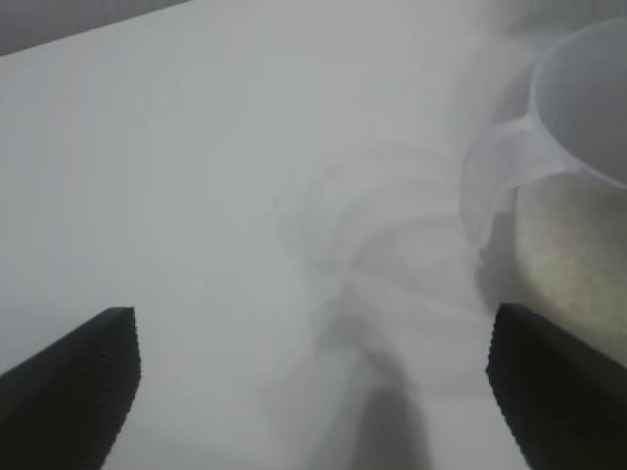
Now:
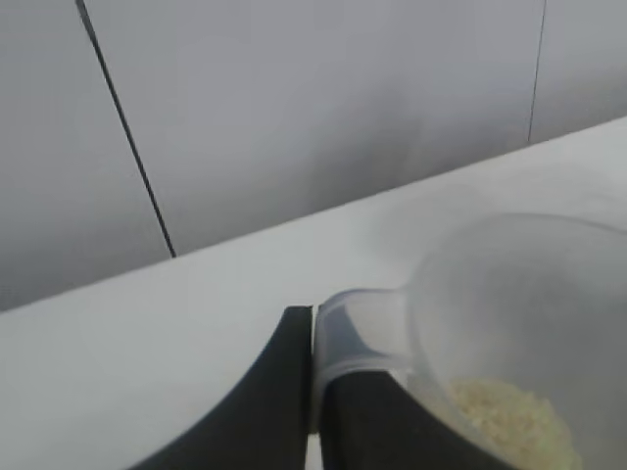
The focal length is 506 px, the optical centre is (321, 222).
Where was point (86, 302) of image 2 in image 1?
[120, 24]
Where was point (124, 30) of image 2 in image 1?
out of view
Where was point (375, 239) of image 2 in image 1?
out of view
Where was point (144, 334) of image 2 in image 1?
[180, 48]
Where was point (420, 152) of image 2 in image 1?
out of view
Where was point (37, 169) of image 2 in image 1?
out of view
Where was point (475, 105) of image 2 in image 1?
out of view
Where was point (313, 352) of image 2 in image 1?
on the gripper
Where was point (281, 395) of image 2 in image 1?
on the gripper
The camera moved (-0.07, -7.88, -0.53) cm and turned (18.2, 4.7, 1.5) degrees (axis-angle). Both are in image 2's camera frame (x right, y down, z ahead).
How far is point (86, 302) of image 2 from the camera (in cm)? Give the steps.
In image 1: (120, 24)
Lens distortion: small
With the camera's turn undone = (120, 24) rotated by (-18.2, -4.7, -1.5) degrees = (83, 196)
Disparity in y = 196 − 302 = -106 px
Pixels from centre = 196 − 222 = -26 px
Depth = (focal length × move down − pixels from centre × move ahead) ÷ disparity = (506 × (-7.88) − (-26) × (-0.53)) ÷ (-106) = (-3987.28 − 13.78) ÷ (-106) = -4001.06 ÷ (-106) = 37.7 cm
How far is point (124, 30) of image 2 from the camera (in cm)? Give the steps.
In image 1: out of view, so can't triangulate
Depth ≈ 37.5 cm
